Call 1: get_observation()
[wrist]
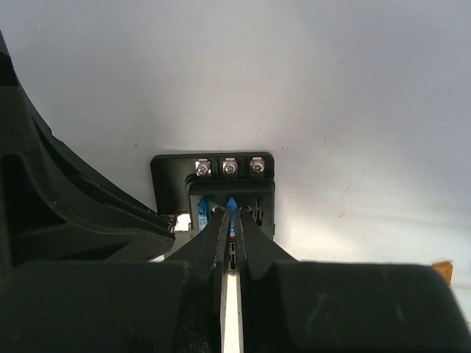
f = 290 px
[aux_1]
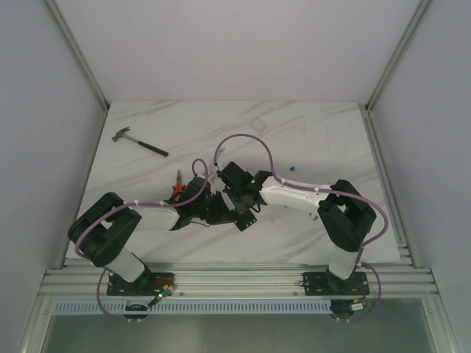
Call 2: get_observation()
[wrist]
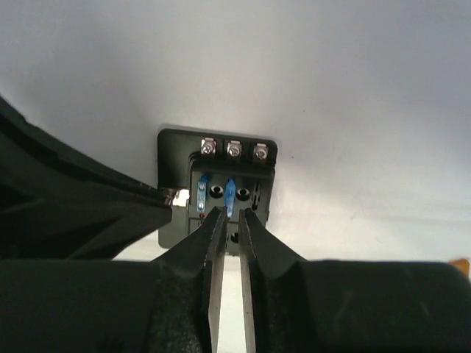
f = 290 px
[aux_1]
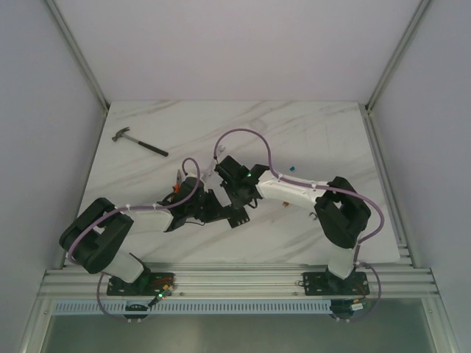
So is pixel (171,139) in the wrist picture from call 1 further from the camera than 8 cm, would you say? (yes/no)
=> Yes
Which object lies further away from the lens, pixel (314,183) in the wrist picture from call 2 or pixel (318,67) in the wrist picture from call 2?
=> Pixel (314,183) in the wrist picture from call 2
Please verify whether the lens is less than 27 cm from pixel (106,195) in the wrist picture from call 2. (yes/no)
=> Yes
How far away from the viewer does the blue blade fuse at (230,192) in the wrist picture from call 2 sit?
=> 16.2 cm
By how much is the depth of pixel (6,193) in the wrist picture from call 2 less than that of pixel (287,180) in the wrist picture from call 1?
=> 7.8 cm
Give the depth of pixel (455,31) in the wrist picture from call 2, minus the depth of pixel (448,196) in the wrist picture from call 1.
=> -3.8 cm
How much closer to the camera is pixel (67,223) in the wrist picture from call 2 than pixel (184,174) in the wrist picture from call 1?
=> 4.8 cm
